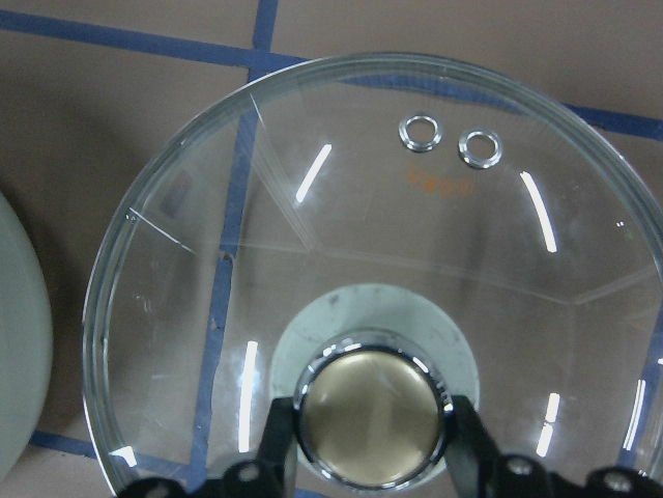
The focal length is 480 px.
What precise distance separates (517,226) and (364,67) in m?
0.12

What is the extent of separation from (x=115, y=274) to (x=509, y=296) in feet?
0.65

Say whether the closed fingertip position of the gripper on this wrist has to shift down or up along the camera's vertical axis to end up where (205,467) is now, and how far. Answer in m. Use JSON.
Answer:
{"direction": "down", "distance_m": 0.049}

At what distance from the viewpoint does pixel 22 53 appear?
259 millimetres

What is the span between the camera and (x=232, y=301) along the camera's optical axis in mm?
265

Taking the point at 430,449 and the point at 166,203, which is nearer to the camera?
the point at 430,449

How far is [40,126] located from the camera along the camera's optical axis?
263 millimetres

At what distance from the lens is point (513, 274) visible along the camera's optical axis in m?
0.26

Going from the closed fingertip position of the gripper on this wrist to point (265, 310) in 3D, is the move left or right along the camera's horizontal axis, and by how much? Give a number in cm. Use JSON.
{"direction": "left", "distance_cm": 5.2}

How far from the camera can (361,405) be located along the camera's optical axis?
0.14 meters

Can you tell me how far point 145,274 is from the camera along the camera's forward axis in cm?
22.5

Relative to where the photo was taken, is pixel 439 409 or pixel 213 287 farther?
pixel 213 287

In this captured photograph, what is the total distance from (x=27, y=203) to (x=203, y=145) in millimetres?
132

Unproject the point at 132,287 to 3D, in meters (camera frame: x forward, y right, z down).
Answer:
(0.216, -0.093, 0.019)

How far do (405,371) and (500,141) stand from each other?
12.4 centimetres

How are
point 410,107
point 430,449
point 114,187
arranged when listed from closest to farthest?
1. point 430,449
2. point 410,107
3. point 114,187

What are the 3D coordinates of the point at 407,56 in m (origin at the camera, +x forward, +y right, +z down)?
(0.182, 0.027, -0.072)

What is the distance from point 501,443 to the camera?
0.822 feet

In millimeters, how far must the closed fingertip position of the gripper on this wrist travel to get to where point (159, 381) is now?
121

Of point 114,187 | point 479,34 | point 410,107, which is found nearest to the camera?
point 410,107

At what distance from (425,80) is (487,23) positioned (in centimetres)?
7.7

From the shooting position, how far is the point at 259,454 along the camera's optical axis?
12.0 centimetres

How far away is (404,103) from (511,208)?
0.262 feet

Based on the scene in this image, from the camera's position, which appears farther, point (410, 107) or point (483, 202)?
point (483, 202)

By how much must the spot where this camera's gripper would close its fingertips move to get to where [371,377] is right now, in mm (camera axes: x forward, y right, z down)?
(-23, -1, -23)

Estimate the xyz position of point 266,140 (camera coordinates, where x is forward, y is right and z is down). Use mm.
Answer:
(228, -34, -50)

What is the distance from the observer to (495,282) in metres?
0.26
